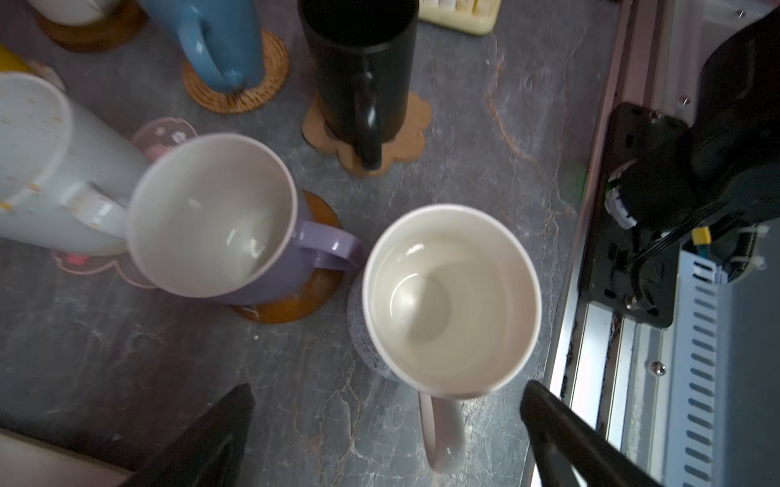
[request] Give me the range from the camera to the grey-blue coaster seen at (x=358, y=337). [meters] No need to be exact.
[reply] Somewhere near 0.22 m.
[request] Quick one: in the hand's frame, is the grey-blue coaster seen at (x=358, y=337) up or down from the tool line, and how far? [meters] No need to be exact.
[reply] The gripper should go 0.07 m down.
